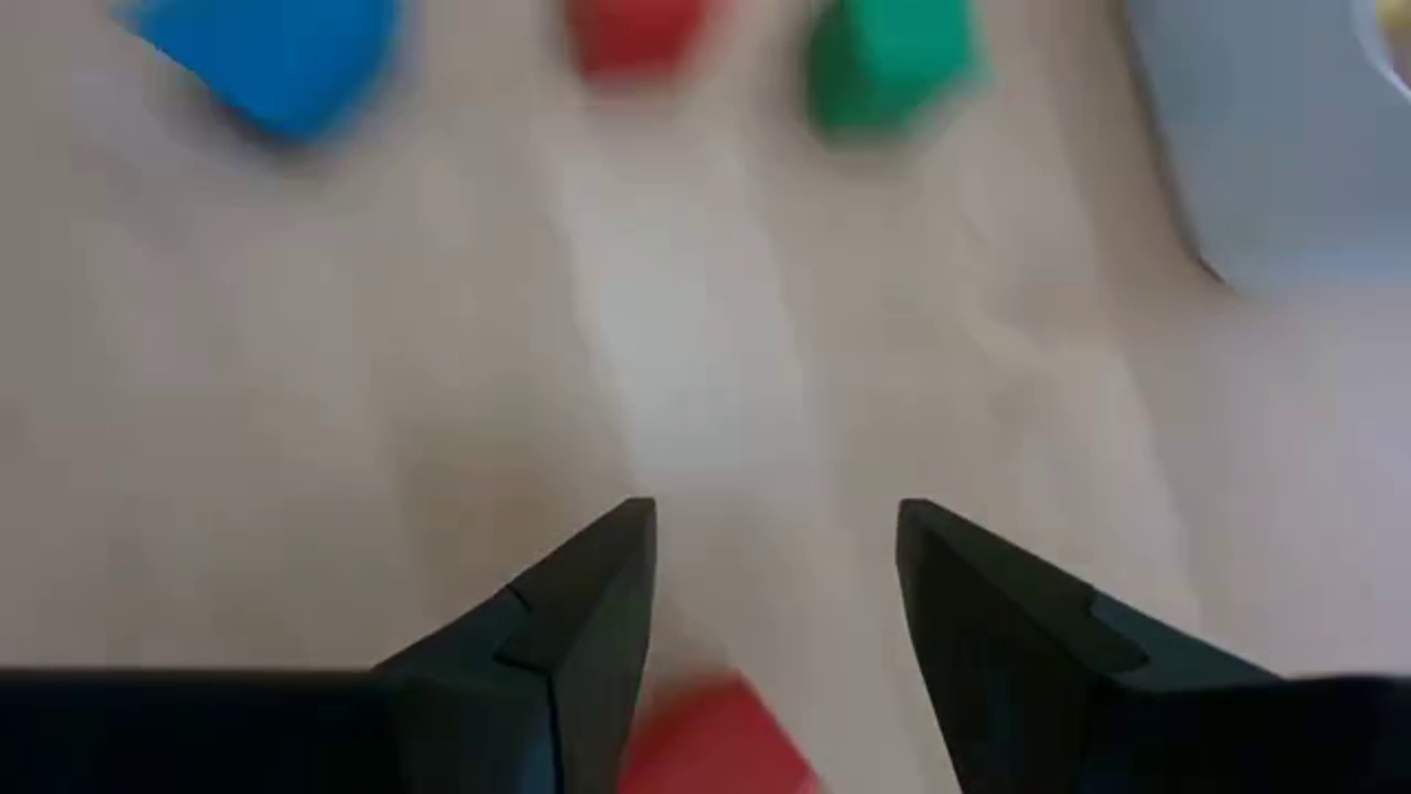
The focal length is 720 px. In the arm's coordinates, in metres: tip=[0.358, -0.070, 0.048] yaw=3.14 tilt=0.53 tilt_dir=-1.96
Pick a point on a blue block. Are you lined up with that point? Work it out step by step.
Blue block: pixel (270, 58)
Going straight down, the gripper lands at: (700, 514)
Error right in the image ≈ -0.086 m
Error up in the image ≈ 0.083 m
Image right, in the arm's axes = (cos(yaw), sin(yaw)) = (cos(3.14), sin(3.14)) = (-1.000, 0.002)
Image up, in the arm's axes = (-sin(yaw), cos(yaw)) = (-0.002, -1.000)
Move = error right × image right + error up × image up = -0.086 × (-1.000, 0.002) + 0.083 × (-0.002, -1.000) = (0.086, -0.083) m
Target = tip + move = (0.358, -0.070) + (0.086, -0.083) = (0.444, -0.153) m
Length of the move = √(0.086² + (-0.083)²) = 0.120 m
Lined up (within 0.02 m)? 0.120 ≥ 0.02, so no
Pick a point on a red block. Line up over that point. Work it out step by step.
Red block: pixel (711, 742)
Going straight down, the gripper lands at: (700, 514)
Error right in the image ≈ -0.002 m
Error up in the image ≈ -0.043 m
Image right, in the arm's axes = (cos(yaw), sin(yaw)) = (cos(3.14), sin(3.14)) = (-1.000, 0.002)
Image up, in the arm's axes = (-sin(yaw), cos(yaw)) = (-0.002, -1.000)
Move = error right × image right + error up × image up = -0.002 × (-1.000, 0.002) + (-0.043) × (-0.002, -1.000) = (0.002, 0.043) m
Target = tip + move = (0.358, -0.070) + (0.002, 0.043) = (0.360, -0.027) m
Length of the move = √(0.002² + 0.043²) = 0.043 m
Lined up already (within 0.02 m)? 0.043 ≥ 0.02, so no
